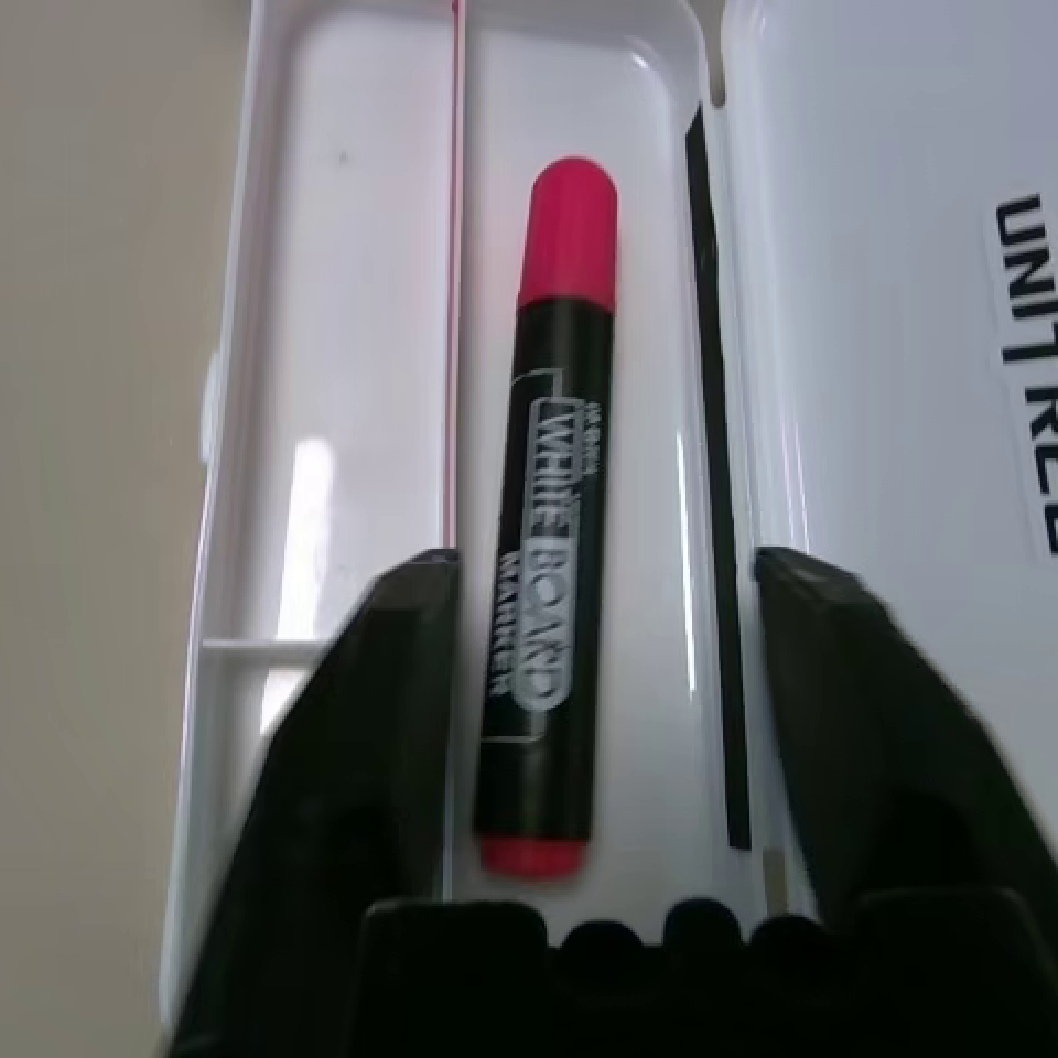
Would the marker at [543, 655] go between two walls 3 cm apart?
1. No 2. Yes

2

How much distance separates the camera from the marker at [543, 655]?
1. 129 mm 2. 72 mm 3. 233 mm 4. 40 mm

1

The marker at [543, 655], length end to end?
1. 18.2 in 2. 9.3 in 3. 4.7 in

3

